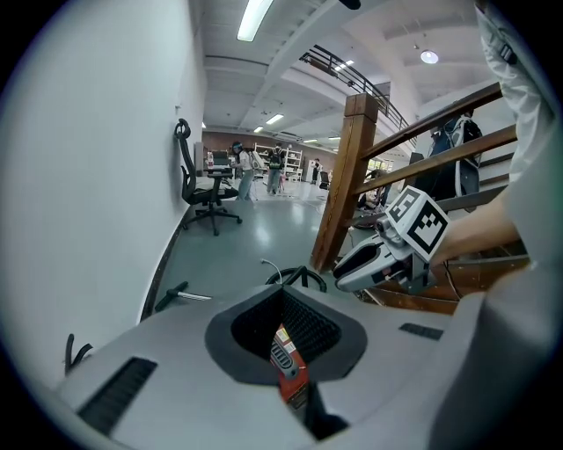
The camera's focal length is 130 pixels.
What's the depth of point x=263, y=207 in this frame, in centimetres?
232.9 centimetres
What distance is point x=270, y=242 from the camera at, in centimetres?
139.5 centimetres
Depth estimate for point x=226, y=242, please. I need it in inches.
50.0 inches
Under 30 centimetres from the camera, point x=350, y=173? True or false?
False
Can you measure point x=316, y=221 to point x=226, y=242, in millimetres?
1400 millimetres
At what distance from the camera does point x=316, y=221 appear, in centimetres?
209.3 centimetres
